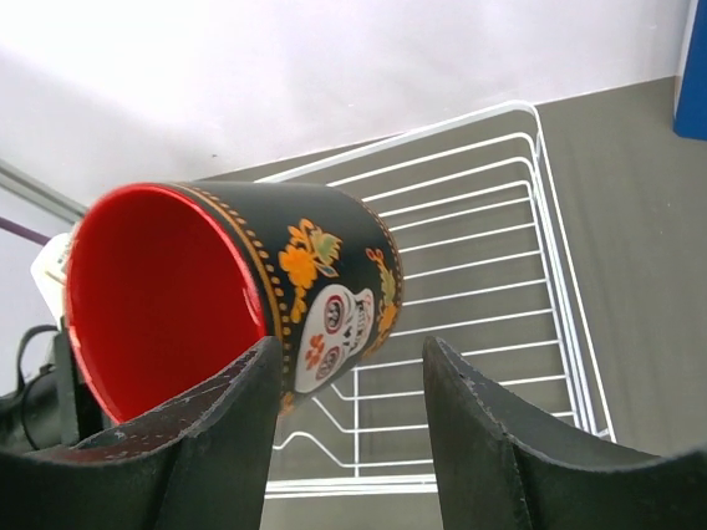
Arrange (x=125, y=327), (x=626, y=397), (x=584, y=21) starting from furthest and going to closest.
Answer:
(x=584, y=21)
(x=626, y=397)
(x=125, y=327)

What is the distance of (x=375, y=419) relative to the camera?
46.9cm

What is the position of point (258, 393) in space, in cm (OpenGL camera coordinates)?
(-2.2, -3.0, -11.2)

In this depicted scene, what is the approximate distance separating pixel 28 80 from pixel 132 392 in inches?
22.66

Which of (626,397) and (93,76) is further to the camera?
(93,76)

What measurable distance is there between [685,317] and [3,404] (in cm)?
49.3

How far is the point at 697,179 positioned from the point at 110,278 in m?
0.48

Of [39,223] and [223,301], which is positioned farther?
[39,223]

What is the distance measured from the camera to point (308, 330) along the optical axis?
0.16 meters

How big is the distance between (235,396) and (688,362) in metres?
0.41

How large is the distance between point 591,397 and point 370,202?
12.46 inches

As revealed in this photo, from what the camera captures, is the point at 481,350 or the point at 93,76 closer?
the point at 481,350

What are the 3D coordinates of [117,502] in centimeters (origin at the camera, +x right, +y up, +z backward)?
(-2.5, -2.5, -5.0)

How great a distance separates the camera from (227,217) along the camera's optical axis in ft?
0.51

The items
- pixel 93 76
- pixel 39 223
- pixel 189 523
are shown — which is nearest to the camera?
pixel 189 523

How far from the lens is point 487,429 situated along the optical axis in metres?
0.08

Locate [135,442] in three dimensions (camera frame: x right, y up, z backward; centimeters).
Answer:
(-3.3, -2.7, -7.2)

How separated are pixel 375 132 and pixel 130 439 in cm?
57.9

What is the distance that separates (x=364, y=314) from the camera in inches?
7.45

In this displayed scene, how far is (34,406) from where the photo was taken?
0.903ft

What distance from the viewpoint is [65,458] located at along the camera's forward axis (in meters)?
0.06

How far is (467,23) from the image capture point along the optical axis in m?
0.46

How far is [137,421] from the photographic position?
8.5 cm
